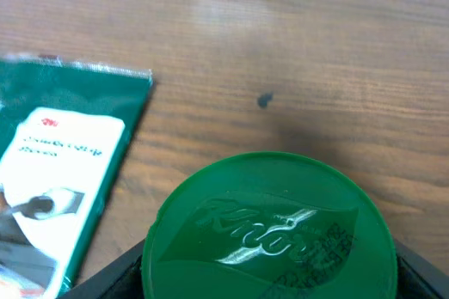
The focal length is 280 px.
If the arm was aimed at the lid but stopped at the package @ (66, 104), on which side of its target did it miss, left or right?
Left.
If the lid stays put and the package is nudged so they touch, which way is the package nudged, right or left, as the camera sees it?
Right.
If the photo were flipped upside down, which of the lid or the package would end up nearer the top edge?
The lid.
If objects in the photo were listed from top to bottom, which of the package or the lid would come earlier?
The package.
